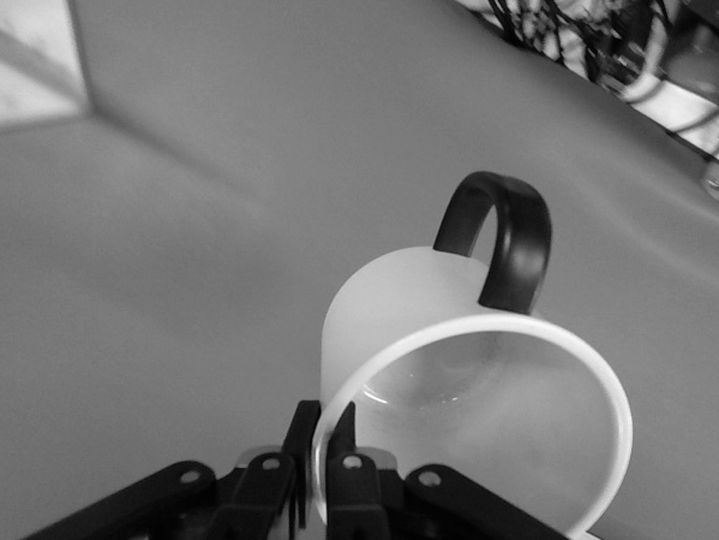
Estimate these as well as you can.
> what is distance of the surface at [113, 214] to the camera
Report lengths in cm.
About 42.6 cm
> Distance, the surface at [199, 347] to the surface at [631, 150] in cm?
About 48.0 cm
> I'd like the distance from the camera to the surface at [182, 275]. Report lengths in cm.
About 43.2 cm
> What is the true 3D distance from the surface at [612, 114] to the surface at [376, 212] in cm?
About 27.2 cm
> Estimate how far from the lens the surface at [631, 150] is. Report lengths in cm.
About 48.6 cm
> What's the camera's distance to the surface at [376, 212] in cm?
About 45.5 cm
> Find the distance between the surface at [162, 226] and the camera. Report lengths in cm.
About 43.1 cm
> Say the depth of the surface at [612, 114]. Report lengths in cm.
About 48.5 cm
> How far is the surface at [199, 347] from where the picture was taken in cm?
About 43.3 cm
